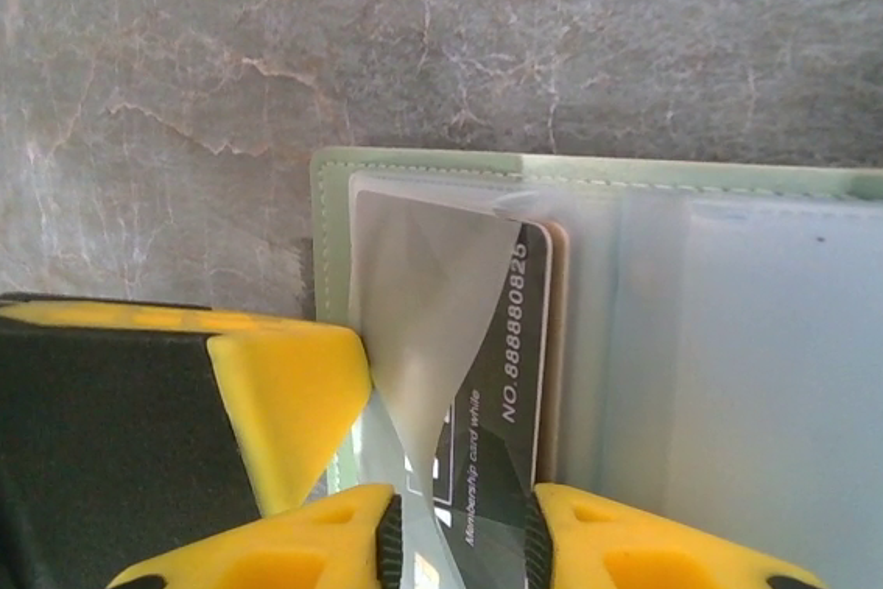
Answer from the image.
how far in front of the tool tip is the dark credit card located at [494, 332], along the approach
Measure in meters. 0.020
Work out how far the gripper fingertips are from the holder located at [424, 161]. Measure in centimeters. 6.4
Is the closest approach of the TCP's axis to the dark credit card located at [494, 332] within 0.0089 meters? Nope
